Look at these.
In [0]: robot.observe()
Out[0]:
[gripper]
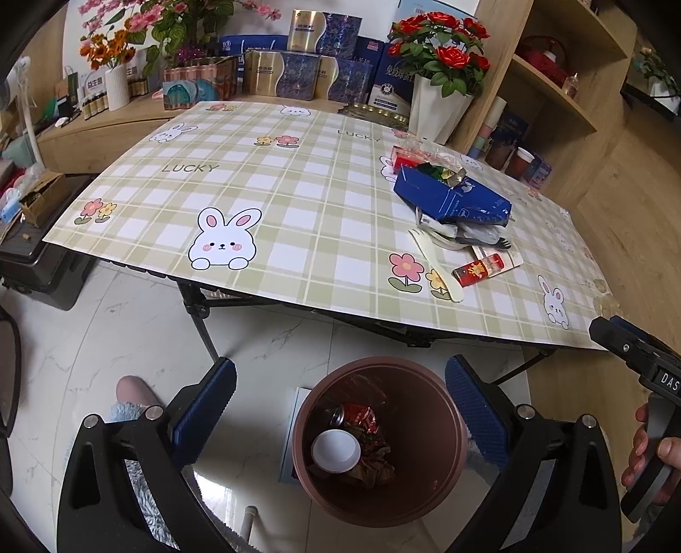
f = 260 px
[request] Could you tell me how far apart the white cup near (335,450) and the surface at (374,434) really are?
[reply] 4.9 inches.
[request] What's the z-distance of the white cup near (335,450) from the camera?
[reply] 15.4 inches.
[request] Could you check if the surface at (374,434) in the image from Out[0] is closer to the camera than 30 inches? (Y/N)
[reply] Y.
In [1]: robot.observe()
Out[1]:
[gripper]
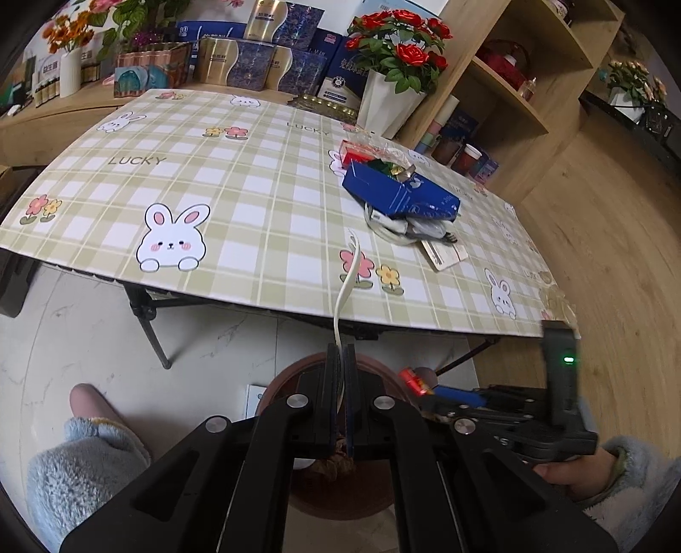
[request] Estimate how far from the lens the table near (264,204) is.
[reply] 11.4 inches.
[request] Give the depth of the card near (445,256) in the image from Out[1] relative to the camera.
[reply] 13.8 inches.
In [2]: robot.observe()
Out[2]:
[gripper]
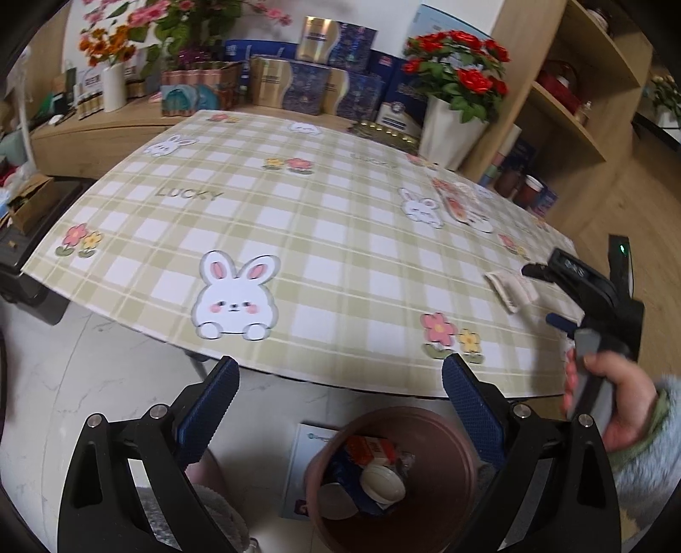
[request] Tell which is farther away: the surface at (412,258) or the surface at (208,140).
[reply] The surface at (208,140).
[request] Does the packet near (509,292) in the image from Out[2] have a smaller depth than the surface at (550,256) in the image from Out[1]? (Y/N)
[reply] Y.
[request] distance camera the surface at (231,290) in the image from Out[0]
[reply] 8.7 inches.
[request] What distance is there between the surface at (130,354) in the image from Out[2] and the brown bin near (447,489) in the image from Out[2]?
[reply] 32.3 inches.
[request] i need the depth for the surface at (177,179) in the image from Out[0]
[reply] 11.7 inches.
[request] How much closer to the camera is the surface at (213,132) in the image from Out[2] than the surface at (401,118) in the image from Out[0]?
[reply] 13.1 inches.
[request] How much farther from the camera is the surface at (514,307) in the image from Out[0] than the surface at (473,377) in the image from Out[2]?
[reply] 7.9 inches.
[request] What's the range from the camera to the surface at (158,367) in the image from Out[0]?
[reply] 22.6 inches.
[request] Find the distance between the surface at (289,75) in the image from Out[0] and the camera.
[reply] 24.5 inches.
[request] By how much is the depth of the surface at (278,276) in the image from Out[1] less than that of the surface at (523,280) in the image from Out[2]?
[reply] 4.2 inches.
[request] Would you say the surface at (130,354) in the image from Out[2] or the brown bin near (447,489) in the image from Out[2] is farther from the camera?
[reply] The surface at (130,354) in the image from Out[2].
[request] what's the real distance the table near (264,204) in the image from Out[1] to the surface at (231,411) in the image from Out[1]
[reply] 20.5 inches.
